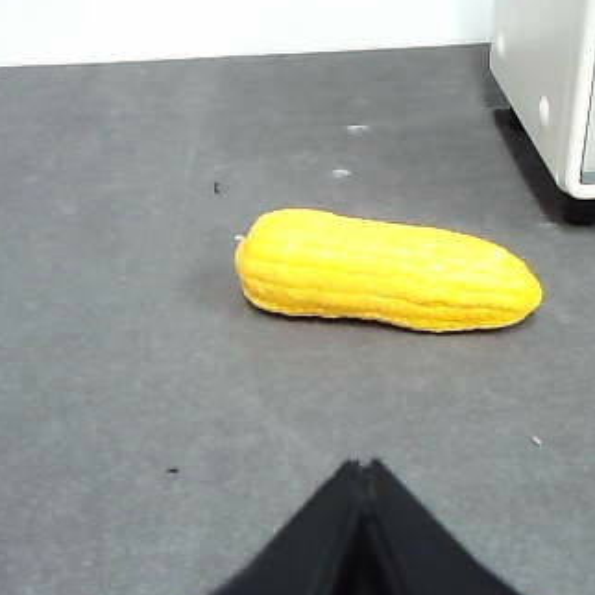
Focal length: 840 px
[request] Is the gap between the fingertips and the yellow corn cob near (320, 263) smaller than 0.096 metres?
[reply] Nope
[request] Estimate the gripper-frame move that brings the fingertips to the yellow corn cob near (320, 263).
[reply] Left by 0.018 metres / down by 0.031 metres / forward by 0.237 metres
